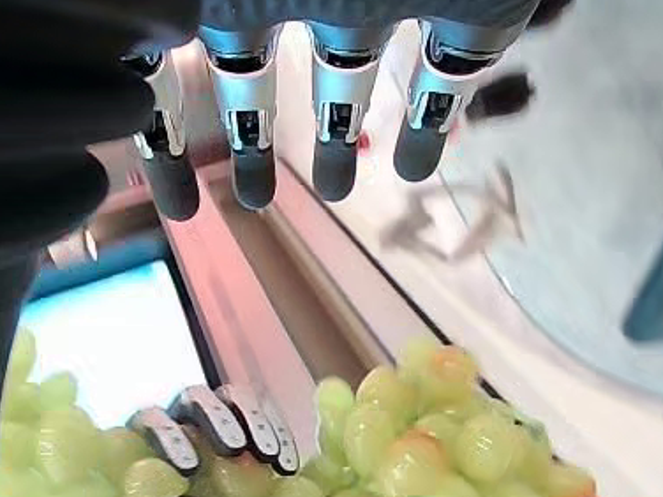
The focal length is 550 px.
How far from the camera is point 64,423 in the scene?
0.630 feet

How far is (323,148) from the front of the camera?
0.173 meters

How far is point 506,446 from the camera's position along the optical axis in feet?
0.738

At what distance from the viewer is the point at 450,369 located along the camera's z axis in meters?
0.260

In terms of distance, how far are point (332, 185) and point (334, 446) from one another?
0.136 metres

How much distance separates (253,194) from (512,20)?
0.288ft

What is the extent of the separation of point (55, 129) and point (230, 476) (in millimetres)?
174

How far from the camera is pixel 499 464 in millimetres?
223

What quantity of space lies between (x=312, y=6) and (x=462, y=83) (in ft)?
0.218

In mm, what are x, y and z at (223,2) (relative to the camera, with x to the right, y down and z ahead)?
(-13, -29, 71)

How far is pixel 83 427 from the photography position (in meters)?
0.193

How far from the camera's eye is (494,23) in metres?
0.096

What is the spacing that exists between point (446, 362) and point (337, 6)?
0.208m

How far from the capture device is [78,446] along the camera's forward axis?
0.613ft

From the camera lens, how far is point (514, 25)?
0.101 meters

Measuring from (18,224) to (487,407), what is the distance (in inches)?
9.57

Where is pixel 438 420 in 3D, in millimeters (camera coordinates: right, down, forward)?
(47, 76, 243)

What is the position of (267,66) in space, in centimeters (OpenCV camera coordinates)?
(-1.7, -4.6, 15.1)
